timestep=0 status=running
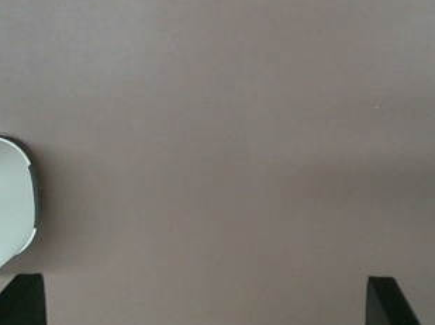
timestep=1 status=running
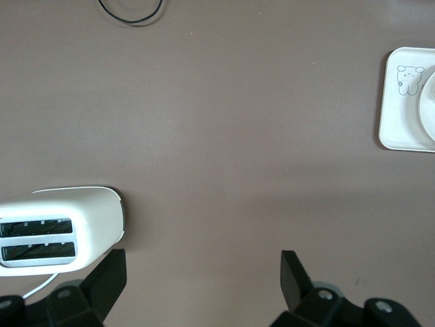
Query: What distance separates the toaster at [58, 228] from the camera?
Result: 484 mm.
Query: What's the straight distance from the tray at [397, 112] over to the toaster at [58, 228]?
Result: 738 mm.
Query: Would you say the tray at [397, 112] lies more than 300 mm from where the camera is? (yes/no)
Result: Yes.
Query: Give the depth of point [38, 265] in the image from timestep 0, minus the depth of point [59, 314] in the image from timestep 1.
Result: 541 mm.
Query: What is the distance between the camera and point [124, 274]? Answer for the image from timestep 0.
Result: 629 mm.
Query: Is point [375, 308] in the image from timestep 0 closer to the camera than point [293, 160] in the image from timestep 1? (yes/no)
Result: Yes.
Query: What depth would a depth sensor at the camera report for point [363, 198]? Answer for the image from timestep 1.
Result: 599 mm.
